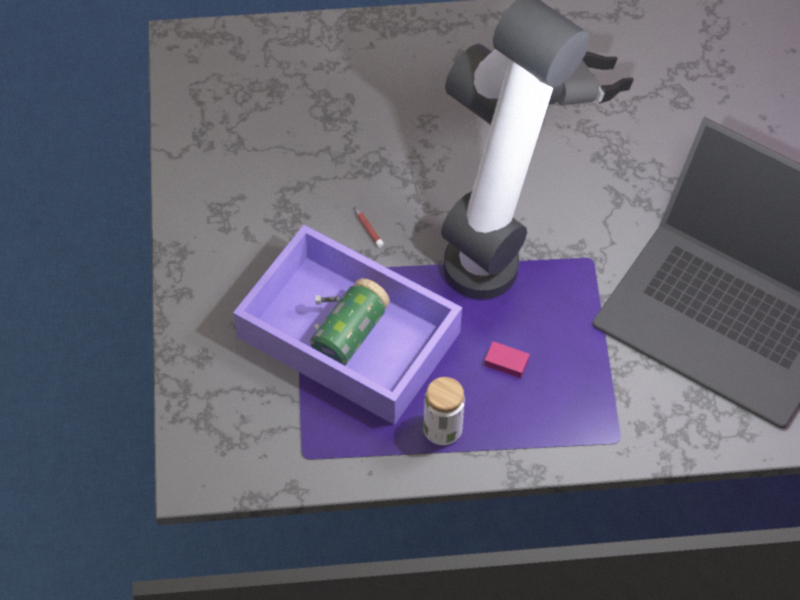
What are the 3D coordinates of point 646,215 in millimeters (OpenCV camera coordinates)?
(419, -143, 2808)

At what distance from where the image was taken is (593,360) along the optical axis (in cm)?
265.0

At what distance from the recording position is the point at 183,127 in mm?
2902

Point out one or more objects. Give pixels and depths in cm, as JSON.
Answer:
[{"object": "marker", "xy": [369, 228], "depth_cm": 277.5}]

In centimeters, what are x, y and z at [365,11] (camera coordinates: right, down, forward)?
(-6.4, -53.2, 305.2)

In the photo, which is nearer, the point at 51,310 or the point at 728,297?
the point at 728,297

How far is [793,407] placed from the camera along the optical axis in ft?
8.509

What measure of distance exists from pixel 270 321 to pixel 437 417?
35.8 centimetres

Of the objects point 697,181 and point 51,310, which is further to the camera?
point 51,310

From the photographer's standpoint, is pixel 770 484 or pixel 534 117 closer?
pixel 534 117

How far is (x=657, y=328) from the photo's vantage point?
267.0 centimetres

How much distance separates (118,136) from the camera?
3.847 metres

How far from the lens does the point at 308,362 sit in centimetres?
258.9

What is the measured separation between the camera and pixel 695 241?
275.8 cm

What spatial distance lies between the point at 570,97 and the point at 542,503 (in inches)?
41.09

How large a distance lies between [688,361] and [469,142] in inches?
22.19

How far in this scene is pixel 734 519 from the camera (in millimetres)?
3333

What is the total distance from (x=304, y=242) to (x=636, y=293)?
0.549 meters
